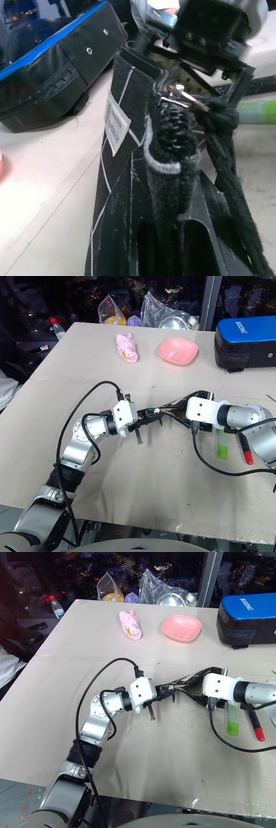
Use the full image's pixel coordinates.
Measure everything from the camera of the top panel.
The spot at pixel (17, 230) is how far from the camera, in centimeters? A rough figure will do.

24

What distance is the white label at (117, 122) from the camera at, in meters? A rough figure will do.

0.14

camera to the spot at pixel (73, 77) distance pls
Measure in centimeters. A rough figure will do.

43

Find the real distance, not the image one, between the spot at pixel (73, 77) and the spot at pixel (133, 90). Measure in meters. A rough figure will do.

0.34

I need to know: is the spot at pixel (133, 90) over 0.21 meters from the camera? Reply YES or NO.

NO

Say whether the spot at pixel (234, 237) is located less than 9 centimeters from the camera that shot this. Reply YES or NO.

YES

